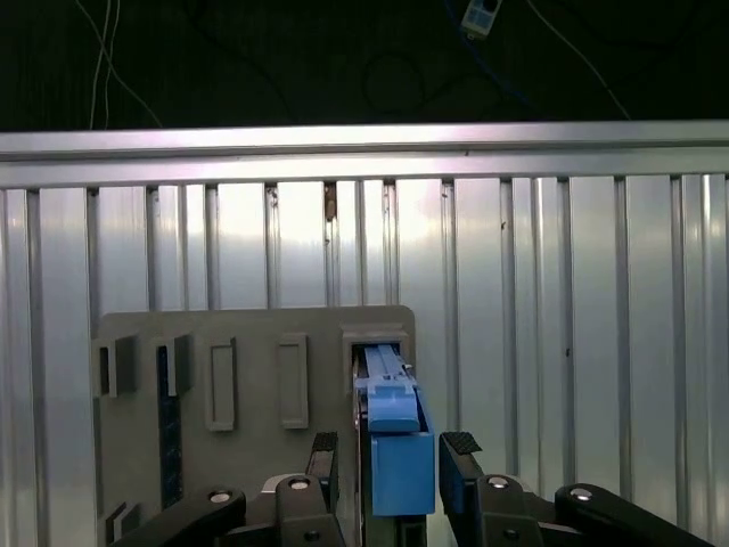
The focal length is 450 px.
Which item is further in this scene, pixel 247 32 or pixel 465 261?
pixel 247 32

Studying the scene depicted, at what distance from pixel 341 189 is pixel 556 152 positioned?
14.9 centimetres

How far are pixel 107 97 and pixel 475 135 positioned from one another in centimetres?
113.1

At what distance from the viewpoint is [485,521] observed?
9.4 centimetres

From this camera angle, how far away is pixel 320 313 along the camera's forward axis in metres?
0.296

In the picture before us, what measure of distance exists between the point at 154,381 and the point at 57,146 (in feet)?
0.556

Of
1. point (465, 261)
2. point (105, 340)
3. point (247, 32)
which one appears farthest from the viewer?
point (247, 32)

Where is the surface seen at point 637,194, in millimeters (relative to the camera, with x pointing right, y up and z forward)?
(190, 58, 308)

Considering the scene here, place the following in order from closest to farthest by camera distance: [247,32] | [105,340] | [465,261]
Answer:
[105,340], [465,261], [247,32]

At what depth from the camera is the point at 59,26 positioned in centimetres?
111.4

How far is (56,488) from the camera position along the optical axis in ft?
0.987

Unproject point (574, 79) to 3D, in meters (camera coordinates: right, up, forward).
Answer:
(0.538, 0.504, 1.133)

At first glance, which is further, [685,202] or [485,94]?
[485,94]

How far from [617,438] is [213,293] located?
0.294 m

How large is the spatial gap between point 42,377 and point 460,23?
3.862 feet

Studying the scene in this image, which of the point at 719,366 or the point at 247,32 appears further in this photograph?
the point at 247,32

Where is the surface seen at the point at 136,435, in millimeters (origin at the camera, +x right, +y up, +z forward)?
(-148, -103, 294)

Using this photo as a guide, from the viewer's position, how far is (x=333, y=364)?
29.5 cm

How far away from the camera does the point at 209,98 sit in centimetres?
111.4

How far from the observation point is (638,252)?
12.16 inches

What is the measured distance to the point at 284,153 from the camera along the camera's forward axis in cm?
30.7

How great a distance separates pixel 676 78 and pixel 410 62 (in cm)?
68.1

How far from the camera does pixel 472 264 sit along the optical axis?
30.7cm
